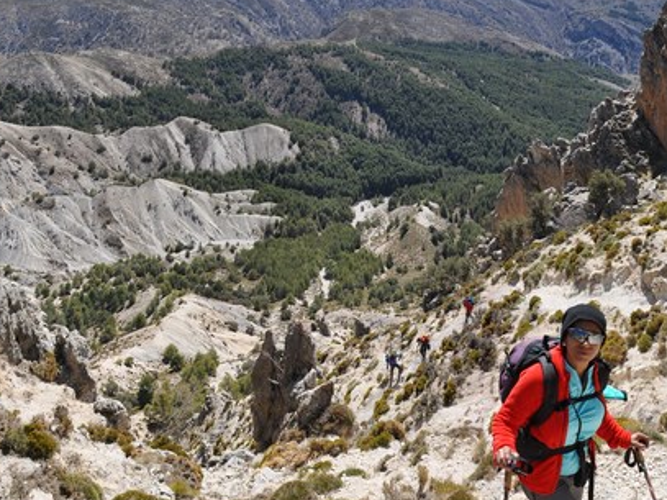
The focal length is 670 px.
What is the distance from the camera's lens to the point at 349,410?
1545 inches

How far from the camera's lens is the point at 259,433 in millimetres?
46864

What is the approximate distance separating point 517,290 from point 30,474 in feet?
103

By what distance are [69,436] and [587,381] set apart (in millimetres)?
21811

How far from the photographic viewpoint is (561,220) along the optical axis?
69.4 m

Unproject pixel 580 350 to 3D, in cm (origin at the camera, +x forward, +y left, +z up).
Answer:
(716, -268, -109)

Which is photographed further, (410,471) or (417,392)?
(417,392)

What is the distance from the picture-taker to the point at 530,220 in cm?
7470

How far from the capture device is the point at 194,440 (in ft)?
188

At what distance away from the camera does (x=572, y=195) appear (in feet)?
236

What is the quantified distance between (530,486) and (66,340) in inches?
1122

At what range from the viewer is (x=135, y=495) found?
20636 mm

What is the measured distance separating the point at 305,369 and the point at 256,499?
76.6ft

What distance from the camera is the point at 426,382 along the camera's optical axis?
36.6 m

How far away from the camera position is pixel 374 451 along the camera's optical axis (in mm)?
28761

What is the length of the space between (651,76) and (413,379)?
53.2 m

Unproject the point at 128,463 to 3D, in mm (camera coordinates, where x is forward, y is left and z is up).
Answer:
(24976, 7669, -8010)

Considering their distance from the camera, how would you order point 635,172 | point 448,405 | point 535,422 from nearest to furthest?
point 535,422 < point 448,405 < point 635,172

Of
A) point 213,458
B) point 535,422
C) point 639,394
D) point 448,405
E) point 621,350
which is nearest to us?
point 535,422

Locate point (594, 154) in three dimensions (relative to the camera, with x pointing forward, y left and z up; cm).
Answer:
(7603, -2972, 1076)

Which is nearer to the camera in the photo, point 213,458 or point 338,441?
point 338,441

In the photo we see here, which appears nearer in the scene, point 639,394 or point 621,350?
point 639,394

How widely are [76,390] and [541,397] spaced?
2811cm
